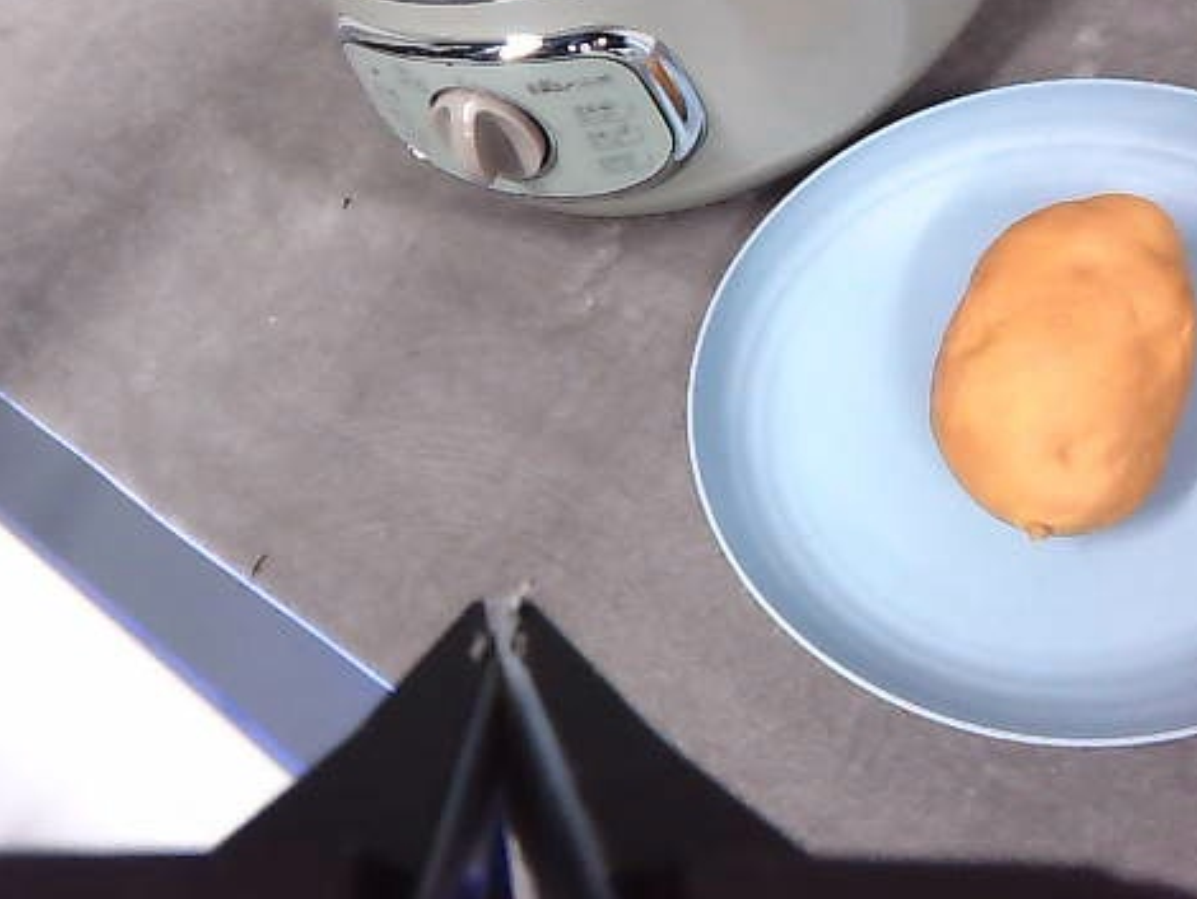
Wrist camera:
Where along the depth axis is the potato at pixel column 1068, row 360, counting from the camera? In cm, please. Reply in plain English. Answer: Estimated at 28.9 cm.
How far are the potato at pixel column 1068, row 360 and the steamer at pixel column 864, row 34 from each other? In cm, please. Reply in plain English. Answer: Roughly 11.8 cm in a straight line.
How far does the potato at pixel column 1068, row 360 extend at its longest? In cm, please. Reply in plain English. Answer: It's 9.3 cm long.
